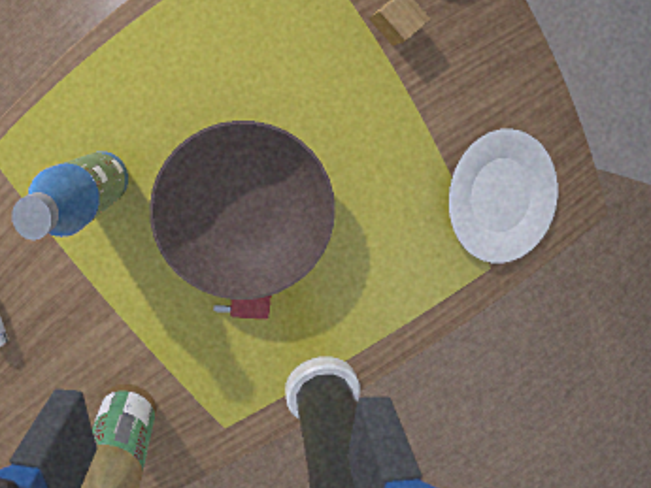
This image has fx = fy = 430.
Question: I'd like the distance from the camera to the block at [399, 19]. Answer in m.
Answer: 0.366 m, roughly.

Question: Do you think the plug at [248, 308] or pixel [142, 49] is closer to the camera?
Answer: Pixel [142, 49] is in front.

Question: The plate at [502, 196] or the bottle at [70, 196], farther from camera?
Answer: The plate sits farther back.

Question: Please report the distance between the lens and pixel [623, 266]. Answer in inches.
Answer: Close to 60.7 in.

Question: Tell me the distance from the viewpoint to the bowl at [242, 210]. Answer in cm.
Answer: About 42.3 cm.

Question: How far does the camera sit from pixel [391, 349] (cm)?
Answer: Around 51.3 cm.

